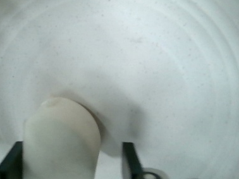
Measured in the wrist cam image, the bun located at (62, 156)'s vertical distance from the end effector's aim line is 18 mm up.
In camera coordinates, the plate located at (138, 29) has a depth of 141 mm.
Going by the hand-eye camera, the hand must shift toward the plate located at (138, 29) up.
